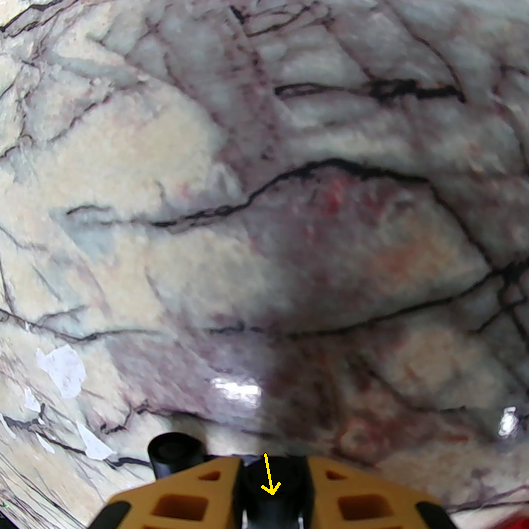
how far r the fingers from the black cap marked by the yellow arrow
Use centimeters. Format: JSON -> {"answer_cm": 1.6}
